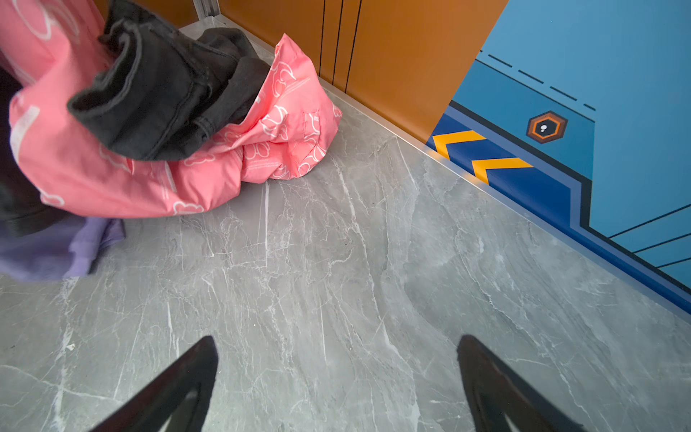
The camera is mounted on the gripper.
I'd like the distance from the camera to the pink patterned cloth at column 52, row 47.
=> 18.6 centimeters
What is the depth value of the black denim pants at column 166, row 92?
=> 22.0 centimeters
